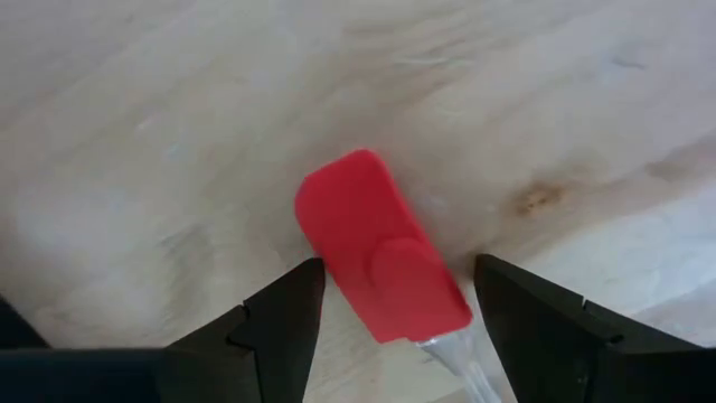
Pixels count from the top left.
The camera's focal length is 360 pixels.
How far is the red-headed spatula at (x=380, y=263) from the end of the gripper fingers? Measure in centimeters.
about 0.7 cm

